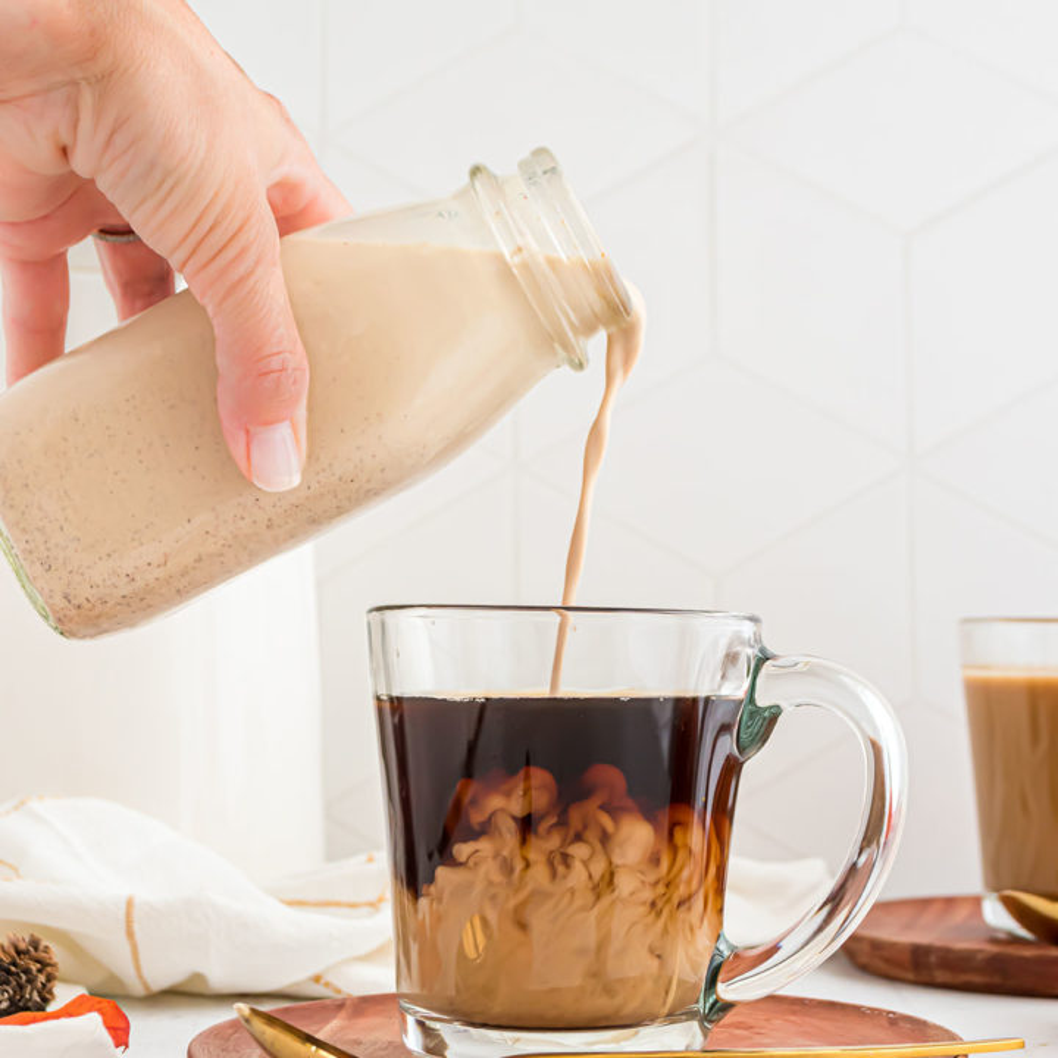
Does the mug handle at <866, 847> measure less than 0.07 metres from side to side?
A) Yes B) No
A
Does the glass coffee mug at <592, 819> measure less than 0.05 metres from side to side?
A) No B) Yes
A
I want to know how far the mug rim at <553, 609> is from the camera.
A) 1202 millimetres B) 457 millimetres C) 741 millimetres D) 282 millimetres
B
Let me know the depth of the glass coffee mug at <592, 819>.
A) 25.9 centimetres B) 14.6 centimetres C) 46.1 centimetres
C
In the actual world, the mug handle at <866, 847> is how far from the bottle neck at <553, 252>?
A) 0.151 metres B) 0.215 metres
A
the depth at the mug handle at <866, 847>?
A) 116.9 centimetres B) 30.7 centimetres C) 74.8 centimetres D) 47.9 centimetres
D
